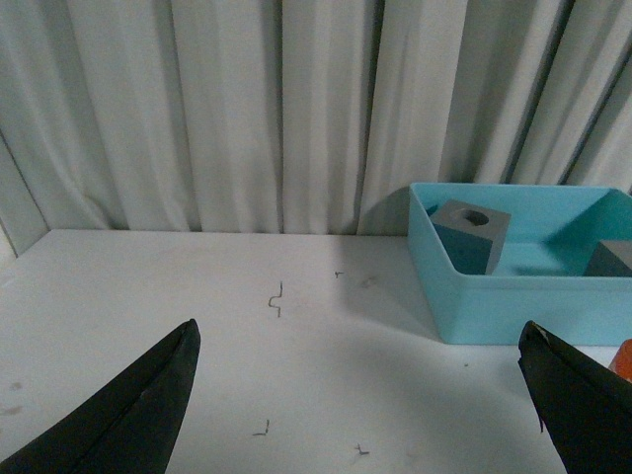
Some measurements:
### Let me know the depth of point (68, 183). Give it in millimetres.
603 mm.

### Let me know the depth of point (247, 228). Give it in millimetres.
655 mm.

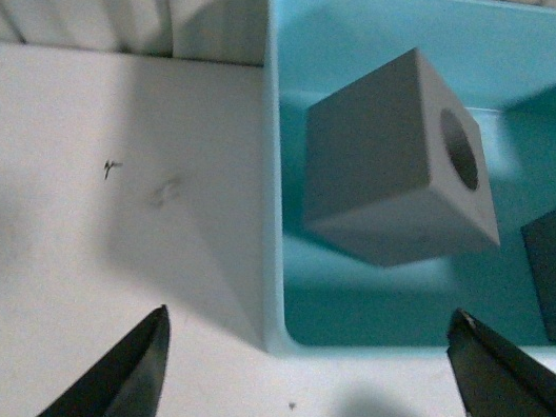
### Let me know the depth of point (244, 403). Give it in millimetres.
254 mm.

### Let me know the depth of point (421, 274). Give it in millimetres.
315 mm.

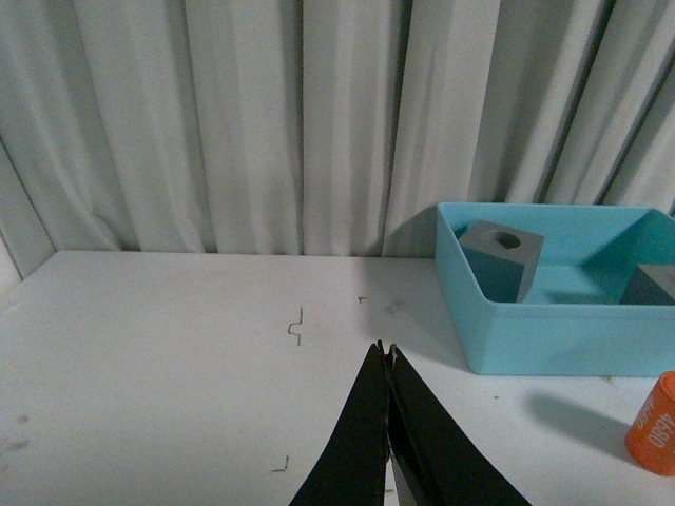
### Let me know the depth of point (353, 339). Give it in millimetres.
504 mm.

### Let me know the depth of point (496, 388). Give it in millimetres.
444 mm.

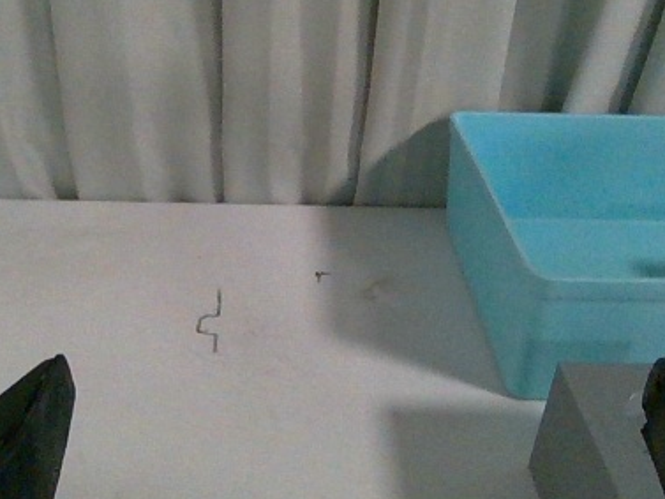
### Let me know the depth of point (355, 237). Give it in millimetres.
615 mm.

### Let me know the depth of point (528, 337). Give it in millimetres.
433 mm.

